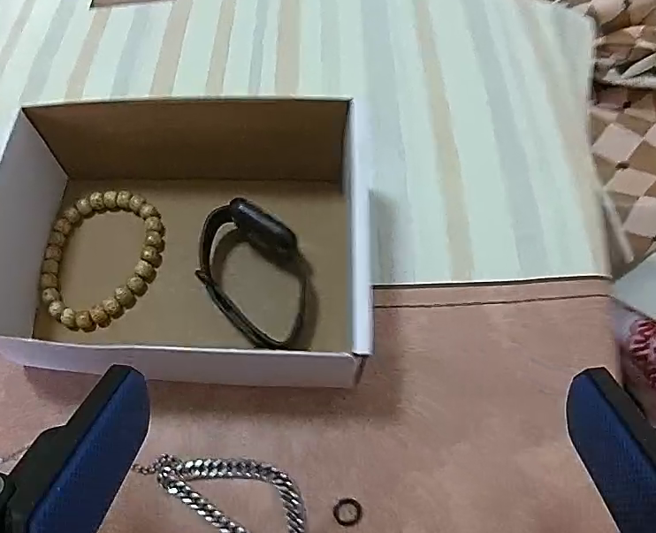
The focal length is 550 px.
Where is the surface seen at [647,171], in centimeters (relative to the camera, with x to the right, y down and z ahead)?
(41.5, -11.7, 61.4)

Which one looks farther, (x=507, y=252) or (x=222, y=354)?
(x=507, y=252)

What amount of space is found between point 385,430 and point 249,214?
0.122 m

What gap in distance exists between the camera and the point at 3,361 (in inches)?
10.35

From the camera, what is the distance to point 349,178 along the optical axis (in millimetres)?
242

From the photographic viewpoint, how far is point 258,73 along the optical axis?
13.38 inches

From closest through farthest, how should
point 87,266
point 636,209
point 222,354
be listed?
point 222,354 → point 87,266 → point 636,209

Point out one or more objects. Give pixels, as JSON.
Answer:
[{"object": "silver chain", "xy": [238, 496]}, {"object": "black watch band", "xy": [260, 275]}, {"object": "wooden bead bracelet", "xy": [105, 262]}]

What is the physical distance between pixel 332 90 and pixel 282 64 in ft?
0.133

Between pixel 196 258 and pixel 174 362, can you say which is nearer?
pixel 174 362

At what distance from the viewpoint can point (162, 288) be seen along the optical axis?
28.0cm

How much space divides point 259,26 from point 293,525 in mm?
316

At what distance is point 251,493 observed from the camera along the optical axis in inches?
9.53

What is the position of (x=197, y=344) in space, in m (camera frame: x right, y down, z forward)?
(-0.065, 0.040, 0.268)

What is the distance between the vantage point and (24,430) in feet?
0.818

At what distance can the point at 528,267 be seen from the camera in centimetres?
28.8

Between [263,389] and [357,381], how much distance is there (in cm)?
4.7

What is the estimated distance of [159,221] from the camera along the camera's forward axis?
0.289 meters
